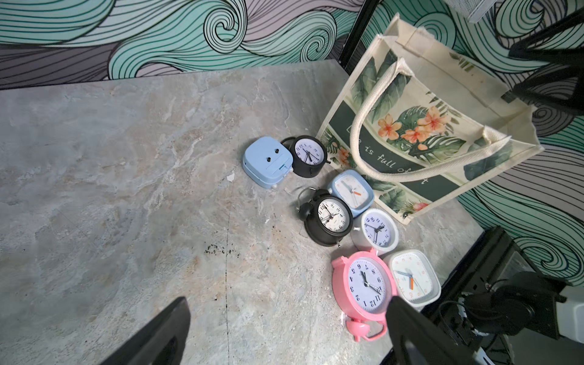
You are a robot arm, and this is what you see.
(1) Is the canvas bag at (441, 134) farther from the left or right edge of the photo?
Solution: Left
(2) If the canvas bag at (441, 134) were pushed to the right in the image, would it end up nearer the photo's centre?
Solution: No
